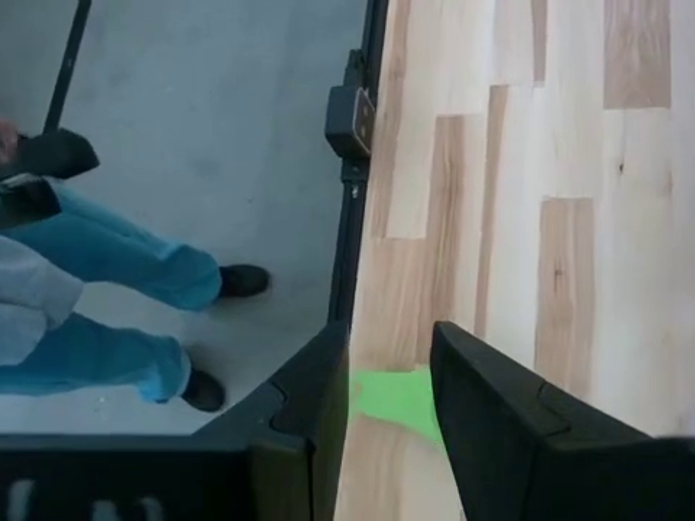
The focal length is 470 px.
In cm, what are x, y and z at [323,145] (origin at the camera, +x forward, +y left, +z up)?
(139.6, 7.1, 34.0)

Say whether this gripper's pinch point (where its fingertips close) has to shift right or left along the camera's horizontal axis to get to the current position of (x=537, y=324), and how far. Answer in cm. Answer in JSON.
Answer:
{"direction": "right", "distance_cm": 13.0}

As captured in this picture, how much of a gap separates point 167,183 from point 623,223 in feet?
4.731

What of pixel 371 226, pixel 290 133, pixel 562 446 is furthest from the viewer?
pixel 290 133

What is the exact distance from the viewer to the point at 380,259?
39.6 centimetres

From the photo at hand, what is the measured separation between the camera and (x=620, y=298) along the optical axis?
0.335m

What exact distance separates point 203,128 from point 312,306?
28.03 inches

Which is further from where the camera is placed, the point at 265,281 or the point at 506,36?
the point at 265,281

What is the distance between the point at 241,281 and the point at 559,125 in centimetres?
105.9

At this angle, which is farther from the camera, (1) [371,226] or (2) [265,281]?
(2) [265,281]

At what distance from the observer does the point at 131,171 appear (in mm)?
1586

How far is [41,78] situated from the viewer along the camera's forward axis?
1823mm

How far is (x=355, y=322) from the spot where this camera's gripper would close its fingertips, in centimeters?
28.3

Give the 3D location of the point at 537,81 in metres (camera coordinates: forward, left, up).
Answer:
(0.389, -0.158, 0.148)

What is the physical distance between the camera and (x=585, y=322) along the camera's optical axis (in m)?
0.338

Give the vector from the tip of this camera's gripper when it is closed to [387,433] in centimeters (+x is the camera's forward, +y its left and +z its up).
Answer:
(25.3, -1.9, -11.4)

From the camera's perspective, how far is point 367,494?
1.171 feet

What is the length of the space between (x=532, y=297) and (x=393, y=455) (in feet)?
0.522

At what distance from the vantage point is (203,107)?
155.6 centimetres

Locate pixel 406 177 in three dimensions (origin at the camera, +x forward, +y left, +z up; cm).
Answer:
(40.5, -5.0, 7.1)

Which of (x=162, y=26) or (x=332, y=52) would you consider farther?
(x=162, y=26)

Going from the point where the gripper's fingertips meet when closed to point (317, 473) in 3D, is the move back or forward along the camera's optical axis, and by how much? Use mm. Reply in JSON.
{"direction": "back", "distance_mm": 42}

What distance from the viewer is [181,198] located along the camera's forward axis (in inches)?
59.07

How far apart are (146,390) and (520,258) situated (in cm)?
110.7

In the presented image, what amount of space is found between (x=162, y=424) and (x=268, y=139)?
0.892 m

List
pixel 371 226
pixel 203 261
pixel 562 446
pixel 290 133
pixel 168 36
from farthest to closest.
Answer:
1. pixel 168 36
2. pixel 290 133
3. pixel 203 261
4. pixel 371 226
5. pixel 562 446

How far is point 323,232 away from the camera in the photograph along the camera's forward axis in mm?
1335
